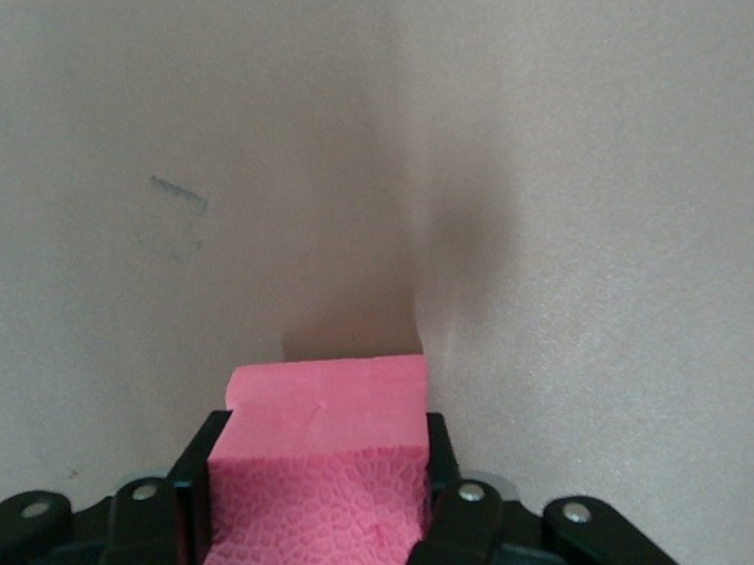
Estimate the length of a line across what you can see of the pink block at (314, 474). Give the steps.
True span: about 4.8 cm
Edges: (210, 474), (426, 474)
Apparent span = 426 - 210 = 216 px
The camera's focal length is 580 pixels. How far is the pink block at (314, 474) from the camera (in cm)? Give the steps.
Distance = focal length * true span / apparent span = 580 * 4.8 / 216 = 12.9 cm
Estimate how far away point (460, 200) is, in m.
0.170
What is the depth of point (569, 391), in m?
0.179
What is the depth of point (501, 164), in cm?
16.5
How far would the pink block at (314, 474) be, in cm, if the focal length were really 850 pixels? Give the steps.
Distance = focal length * true span / apparent span = 850 * 4.8 / 216 = 18.9 cm
